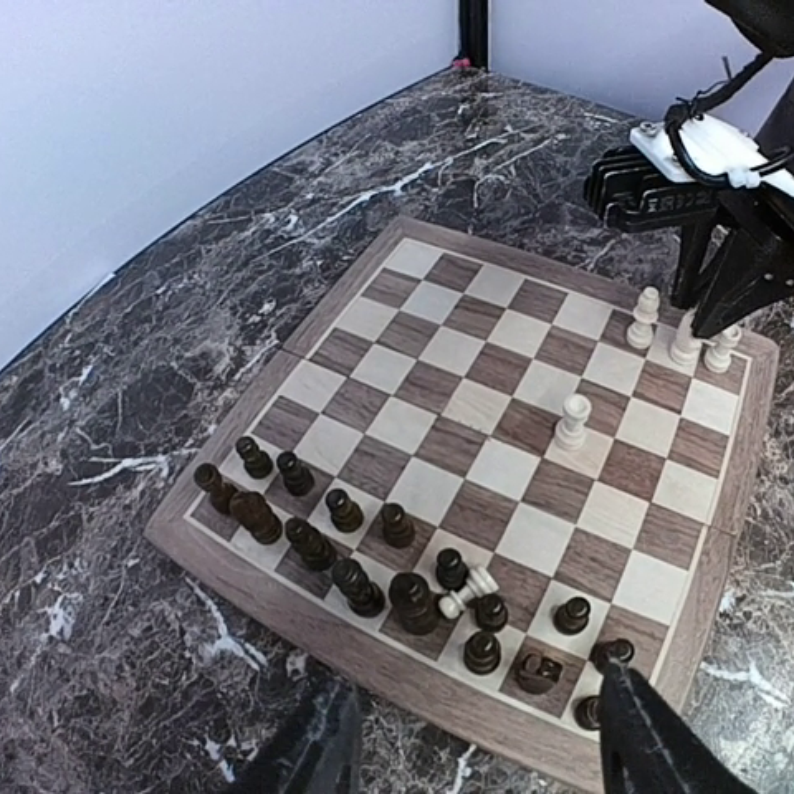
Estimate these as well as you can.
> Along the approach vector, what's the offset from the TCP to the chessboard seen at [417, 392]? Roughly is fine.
roughly 23 cm
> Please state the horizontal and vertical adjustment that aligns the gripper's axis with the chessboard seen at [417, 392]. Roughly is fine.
left: 3 cm, down: 4 cm
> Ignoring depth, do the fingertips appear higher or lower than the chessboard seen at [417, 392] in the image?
lower
